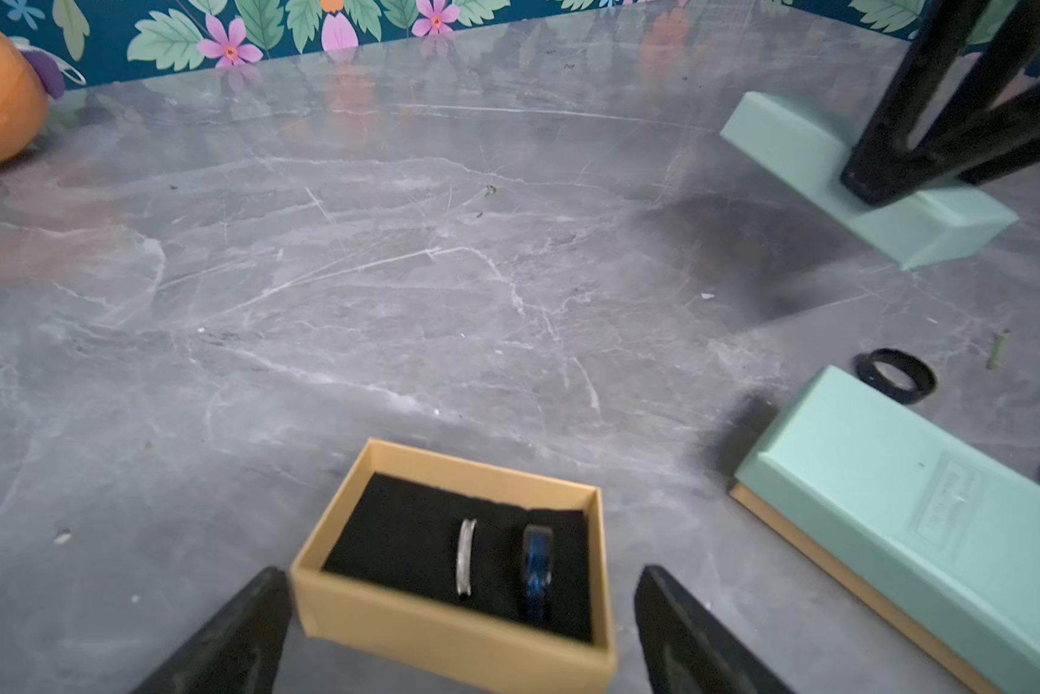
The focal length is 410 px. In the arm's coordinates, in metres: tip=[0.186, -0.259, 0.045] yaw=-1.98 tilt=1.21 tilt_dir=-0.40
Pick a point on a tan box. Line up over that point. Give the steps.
Tan box: at (534, 667)
Going straight down, the gripper lands at: (470, 602)
Gap right in the image ≈ 0.016 m
Gap up in the image ≈ -0.012 m
Image right, in the arm's axes = (cos(yaw), sin(yaw)) = (cos(-1.98), sin(-1.98)) = (-0.398, -0.917)
Image up, in the arm's axes = (-sin(yaw), cos(yaw)) = (0.917, -0.398)
Move = gap right × image right + gap up × image up = 0.016 × (-0.398, -0.917) + (-0.012) × (0.917, -0.398) = (-0.017, -0.010) m
Goal = tip + move = (0.186, -0.259) + (-0.017, -0.010) = (0.169, -0.269) m
Distance to move = √((-0.017)² + (-0.010)²) = 0.01972 m
Lined up already (within 0.02 m)? 0.01972 < 0.02, so yes
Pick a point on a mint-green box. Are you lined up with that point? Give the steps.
Mint-green box: at (944, 529)
Going straight down, the gripper lands at: (470, 602)
Gap right in the image ≈ 0.130 m
Gap up in the image ≈ 0.016 m
Image right, in the arm's axes = (cos(yaw), sin(yaw)) = (cos(-1.98), sin(-1.98)) = (-0.398, -0.917)
Image up, in the arm's axes = (-sin(yaw), cos(yaw)) = (0.917, -0.398)
Move = gap right × image right + gap up × image up = 0.130 × (-0.398, -0.917) + 0.016 × (0.917, -0.398) = (-0.037, -0.126) m
Goal = tip + move = (0.186, -0.259) + (-0.037, -0.126) = (0.149, -0.385) m
Distance to move = √((-0.037)² + (-0.126)²) = 0.131 m
Lined up (within 0.02 m)? 0.131 ≥ 0.02, so no
